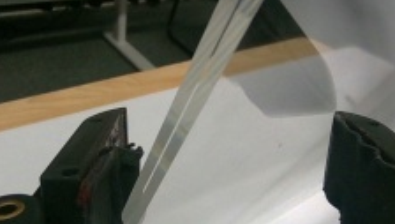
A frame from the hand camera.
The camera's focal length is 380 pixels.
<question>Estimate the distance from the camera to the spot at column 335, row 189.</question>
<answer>10.5 cm</answer>
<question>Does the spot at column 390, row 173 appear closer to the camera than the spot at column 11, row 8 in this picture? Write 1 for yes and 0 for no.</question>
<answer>1</answer>
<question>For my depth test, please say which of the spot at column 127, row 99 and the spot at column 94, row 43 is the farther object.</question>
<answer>the spot at column 94, row 43</answer>
